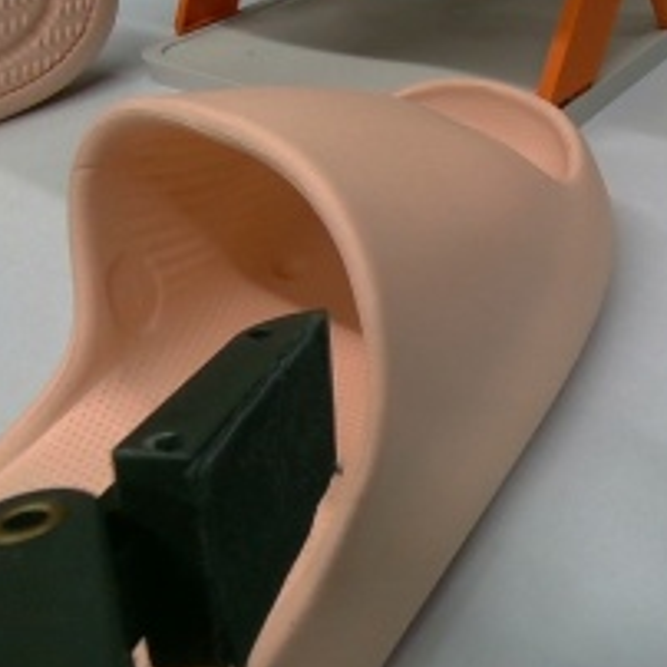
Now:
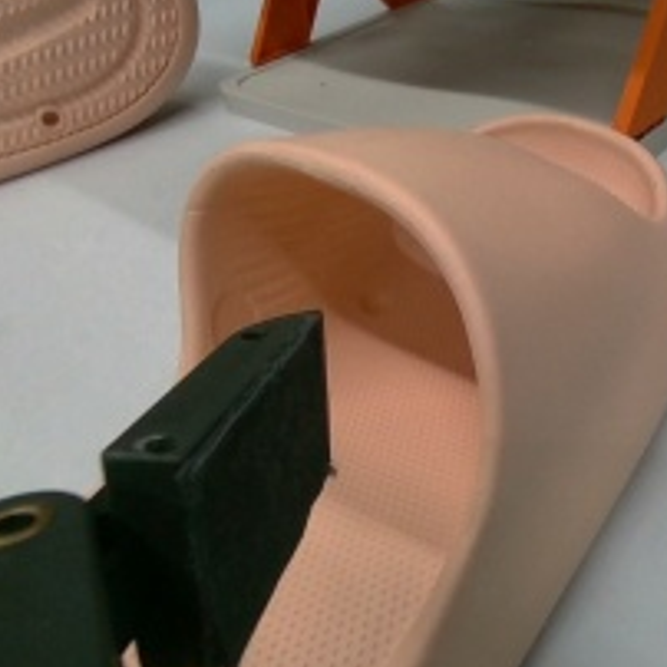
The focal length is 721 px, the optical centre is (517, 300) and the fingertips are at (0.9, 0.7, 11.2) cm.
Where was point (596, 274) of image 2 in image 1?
[496, 232]
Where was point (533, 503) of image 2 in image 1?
[425, 457]
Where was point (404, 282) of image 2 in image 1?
[317, 247]
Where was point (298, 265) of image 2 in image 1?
[203, 229]
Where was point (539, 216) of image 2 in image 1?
[435, 173]
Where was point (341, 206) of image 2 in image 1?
[243, 167]
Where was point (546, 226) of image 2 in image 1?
[442, 183]
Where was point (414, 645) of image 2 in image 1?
[300, 595]
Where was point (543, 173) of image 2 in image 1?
[451, 134]
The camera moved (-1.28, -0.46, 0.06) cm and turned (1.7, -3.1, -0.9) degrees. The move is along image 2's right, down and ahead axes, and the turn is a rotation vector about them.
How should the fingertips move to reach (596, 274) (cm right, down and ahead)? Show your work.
Same point in image 1: (496, 232)
Lens distortion: small
With the camera's turn undone = (496, 232) rotated by (-1.7, 3.1, 0.9) degrees = (536, 254)
Shift in x = 536 − 596 = -60 px
Pixels from centre = 536 − 517 = 19 px
Depth = (focal length × move right − pixels from centre × move ahead) / shift = (721 × (-1.28) − 19 × 0.06) / (-60) = (-922.88 − 1.14) / (-60) = -924.02 / (-60) = 15.4 cm
Right of the camera = (x − centre x) × depth / focal length = (596 − 517) × 15.4 / 721 = 1.7 cm
Down from the camera = (y − centre y) × depth / focal length = (274 − 300) × 15.4 / 721 = -0.6 cm
Offset = (right, down, depth) − fingertips = (1.7, -0.6, 15.4) − (0.9, 0.7, 11.2) = (0.8, -1.3, 4.2) cm
If I closed now, would that point be between the fingertips? no
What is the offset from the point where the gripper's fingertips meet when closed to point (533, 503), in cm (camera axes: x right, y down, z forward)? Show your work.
Same point in image 1: (425, 457)
Lens distortion: small
With the camera's turn undone = (425, 457) rotated by (-1.7, 3.1, 0.9) degrees = (461, 477)
Shift in x = 461 − 533 = -72 px
Pixels from centre = 461 − 517 = -56 px
Depth = (focal length × move right − pixels from centre × move ahead) / shift = (721 × (-1.28) − (-56) × 0.06) / (-72) = (-922.88 − (-3.36)) / (-72) = -919.52 / (-72) = 12.8 cm
Right of the camera = (x − centre x) × depth / focal length = (533 − 517) × 12.8 / 721 = 0.3 cm
Down from the camera = (y − centre y) × depth / focal length = (503 − 300) × 12.8 / 721 = 3.6 cm
Offset = (right, down, depth) − fingertips = (0.3, 3.6, 12.8) − (0.9, 0.7, 11.2) = (-0.6, 2.9, 1.6) cm
If I closed now, would that point be between the fingertips? no
